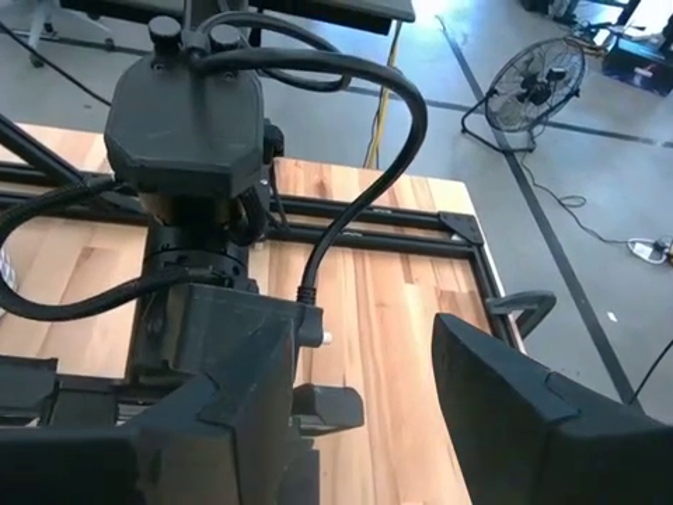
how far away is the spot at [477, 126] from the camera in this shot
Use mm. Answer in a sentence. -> Measured from the camera, the spot at [477, 126] is 2699mm away.
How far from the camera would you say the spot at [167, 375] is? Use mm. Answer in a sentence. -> The distance from the camera to the spot at [167, 375] is 185mm.
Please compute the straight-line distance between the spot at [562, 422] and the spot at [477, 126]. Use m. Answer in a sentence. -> A straight line from the spot at [562, 422] to the spot at [477, 126] would be 2.860m long.
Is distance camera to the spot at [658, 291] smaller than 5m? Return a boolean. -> true
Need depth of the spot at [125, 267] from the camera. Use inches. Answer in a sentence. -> The distance between the lens and the spot at [125, 267] is 21.4in.
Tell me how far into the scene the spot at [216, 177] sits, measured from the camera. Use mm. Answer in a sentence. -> The range from the camera to the spot at [216, 177] is 174mm.
